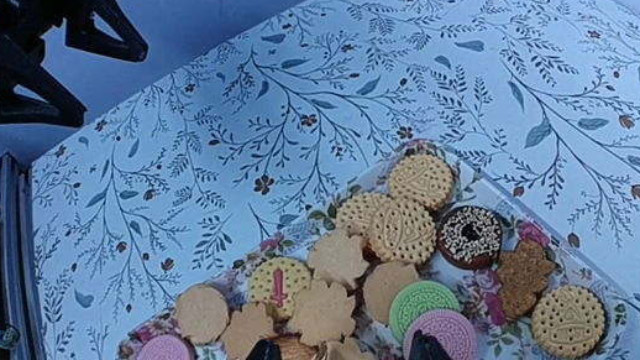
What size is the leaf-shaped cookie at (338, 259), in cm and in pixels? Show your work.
True size ≈ 3.4 cm
Endpoints: (331, 281), (347, 233)
Apparent size = sqrt((347 - 331)^2 + (281 - 233)^2) = 51 px
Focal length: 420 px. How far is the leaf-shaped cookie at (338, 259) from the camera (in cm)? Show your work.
Depth = focal length * true size / apparent size = 420 * 3.4 / 51 = 28.0 cm
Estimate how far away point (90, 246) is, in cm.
33.5
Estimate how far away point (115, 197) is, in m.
0.369
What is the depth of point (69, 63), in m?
0.458
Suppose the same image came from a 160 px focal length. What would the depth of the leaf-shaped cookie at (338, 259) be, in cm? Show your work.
Depth = focal length * true size / apparent size = 160 * 3.4 / 51 = 10.7 cm
